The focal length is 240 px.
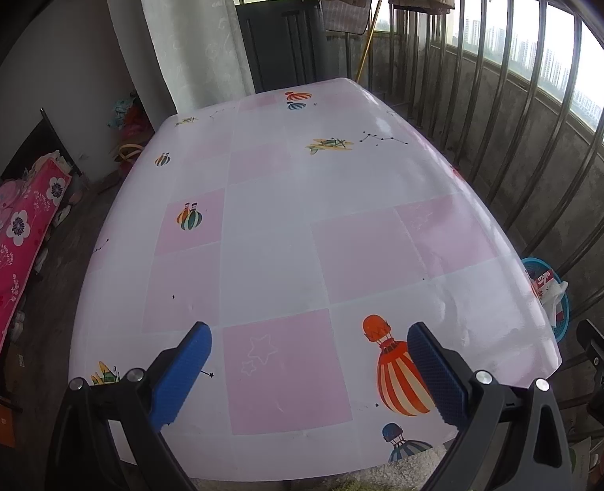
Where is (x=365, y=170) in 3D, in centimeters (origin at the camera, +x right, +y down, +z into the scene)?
(8.1, -9.7, 29.4)

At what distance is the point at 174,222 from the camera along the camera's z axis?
11.13 inches

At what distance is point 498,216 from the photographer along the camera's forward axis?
29.80 inches

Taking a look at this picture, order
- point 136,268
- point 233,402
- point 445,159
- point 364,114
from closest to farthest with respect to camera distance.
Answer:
point 233,402, point 136,268, point 445,159, point 364,114

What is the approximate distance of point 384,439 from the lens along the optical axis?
4.90 inches

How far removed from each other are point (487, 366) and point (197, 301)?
0.269 metres

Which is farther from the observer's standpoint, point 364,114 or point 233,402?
point 364,114

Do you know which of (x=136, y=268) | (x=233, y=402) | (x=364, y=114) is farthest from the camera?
(x=364, y=114)

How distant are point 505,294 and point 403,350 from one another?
124 millimetres

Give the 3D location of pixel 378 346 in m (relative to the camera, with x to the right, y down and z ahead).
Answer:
(0.059, 0.078, 0.170)

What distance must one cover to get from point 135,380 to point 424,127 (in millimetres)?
1578

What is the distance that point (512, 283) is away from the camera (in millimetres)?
173

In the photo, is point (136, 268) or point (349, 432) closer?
point (349, 432)

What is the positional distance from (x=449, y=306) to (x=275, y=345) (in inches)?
5.95

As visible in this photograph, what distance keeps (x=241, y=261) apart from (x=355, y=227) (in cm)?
12.0

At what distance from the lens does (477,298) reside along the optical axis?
0.571ft

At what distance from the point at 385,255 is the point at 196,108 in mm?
899

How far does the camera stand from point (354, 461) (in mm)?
118

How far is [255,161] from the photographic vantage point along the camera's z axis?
33.9 centimetres

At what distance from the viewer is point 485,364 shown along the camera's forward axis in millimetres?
139

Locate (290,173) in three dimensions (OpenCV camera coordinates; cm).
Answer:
(-1.5, -9.5, 30.9)

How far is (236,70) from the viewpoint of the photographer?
725 millimetres

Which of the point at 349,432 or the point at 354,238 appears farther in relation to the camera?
the point at 354,238
